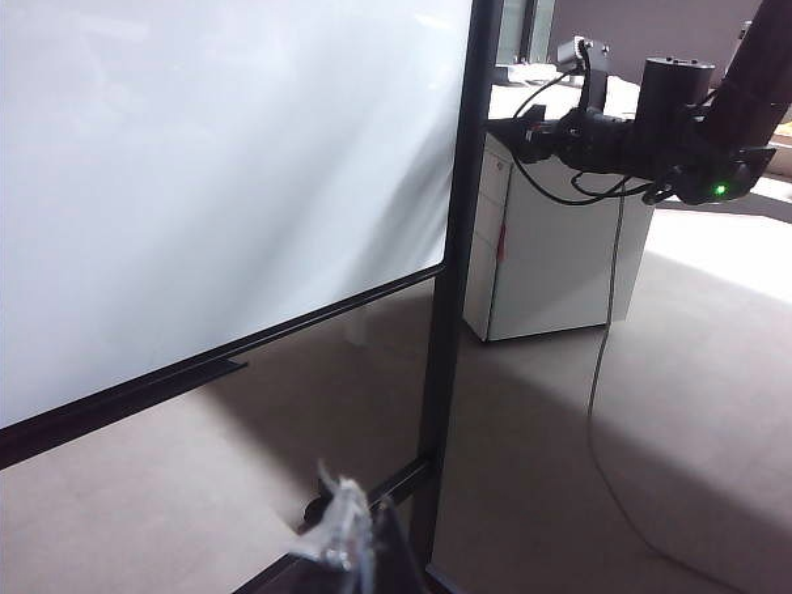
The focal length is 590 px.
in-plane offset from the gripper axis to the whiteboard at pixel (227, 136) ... Left by 154 mm, down by 51 mm.
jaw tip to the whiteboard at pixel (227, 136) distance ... 440 mm.
